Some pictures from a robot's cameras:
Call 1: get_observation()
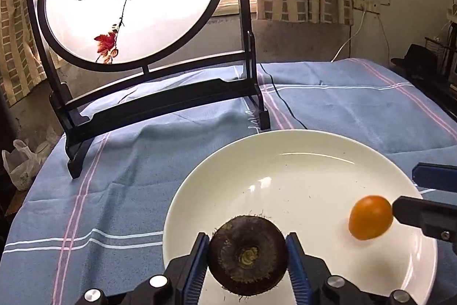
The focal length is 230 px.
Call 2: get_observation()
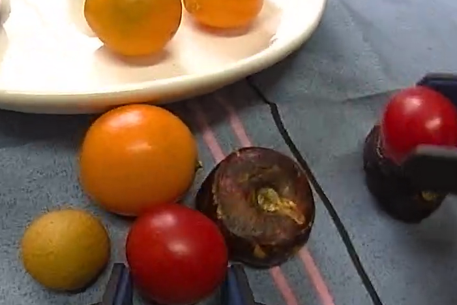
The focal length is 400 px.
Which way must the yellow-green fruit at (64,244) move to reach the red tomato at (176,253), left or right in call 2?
Right.
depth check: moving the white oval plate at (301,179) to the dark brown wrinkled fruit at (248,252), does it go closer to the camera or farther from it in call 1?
Closer.
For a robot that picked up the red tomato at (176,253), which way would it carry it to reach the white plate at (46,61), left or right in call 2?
Left.
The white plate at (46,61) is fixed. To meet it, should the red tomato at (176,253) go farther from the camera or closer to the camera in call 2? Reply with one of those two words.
Farther.
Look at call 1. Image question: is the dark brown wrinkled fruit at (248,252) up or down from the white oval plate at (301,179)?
Down.
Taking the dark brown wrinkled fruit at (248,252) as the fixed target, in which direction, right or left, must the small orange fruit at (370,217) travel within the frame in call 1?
Left.
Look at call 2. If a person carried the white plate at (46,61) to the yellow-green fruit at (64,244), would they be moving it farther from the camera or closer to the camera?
Closer.
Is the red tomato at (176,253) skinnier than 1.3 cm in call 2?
No.
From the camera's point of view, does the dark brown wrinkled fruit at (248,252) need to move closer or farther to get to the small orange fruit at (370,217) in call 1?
Farther.
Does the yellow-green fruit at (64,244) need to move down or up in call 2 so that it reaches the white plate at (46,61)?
Up.
